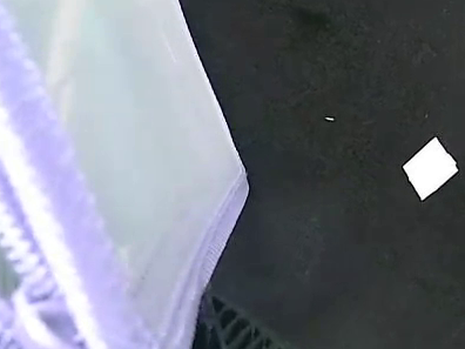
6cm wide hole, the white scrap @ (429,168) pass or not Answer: yes
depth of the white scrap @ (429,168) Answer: about 27cm
